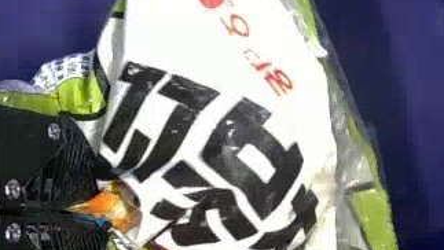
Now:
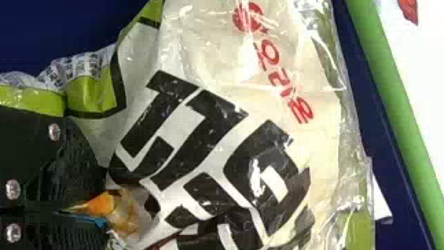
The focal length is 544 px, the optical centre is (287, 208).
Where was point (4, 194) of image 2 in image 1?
on the gripper
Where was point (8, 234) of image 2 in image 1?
on the gripper
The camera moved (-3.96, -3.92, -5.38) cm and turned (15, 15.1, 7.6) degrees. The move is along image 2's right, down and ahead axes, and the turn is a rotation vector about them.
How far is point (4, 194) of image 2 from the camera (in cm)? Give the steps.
In image 1: it moves with the camera, so can't triangulate
Depth by eye ≈ 11.7 cm
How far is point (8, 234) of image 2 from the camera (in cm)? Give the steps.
In image 1: it moves with the camera, so can't triangulate
Depth by eye ≈ 11.8 cm
